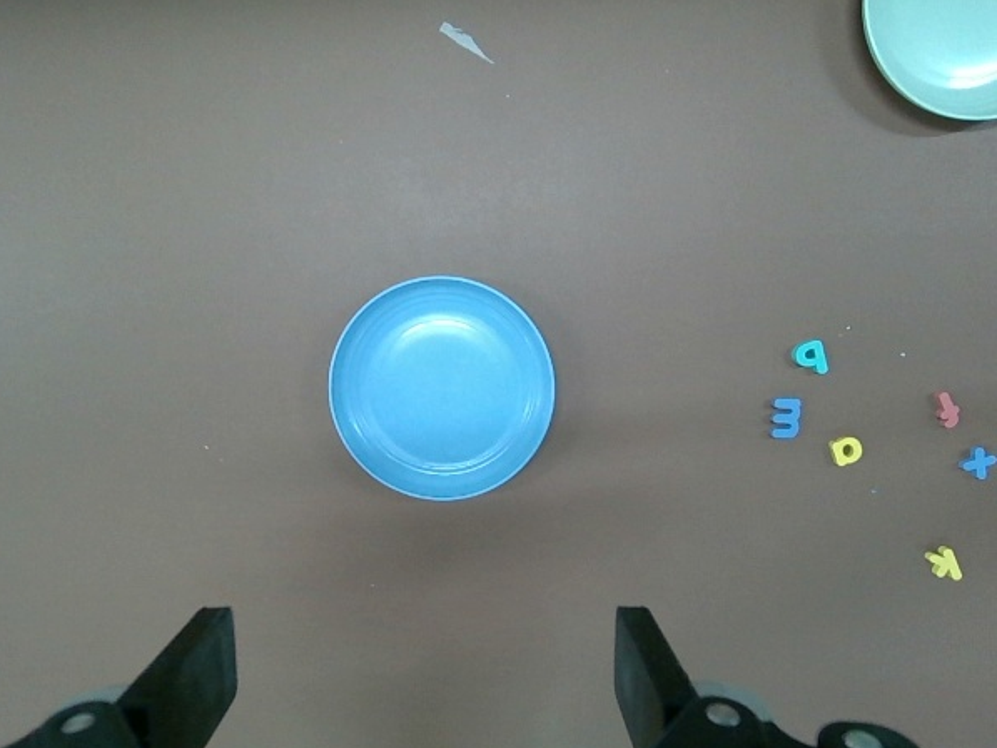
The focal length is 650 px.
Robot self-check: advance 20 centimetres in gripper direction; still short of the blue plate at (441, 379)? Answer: yes
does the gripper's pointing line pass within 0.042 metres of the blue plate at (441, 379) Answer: yes
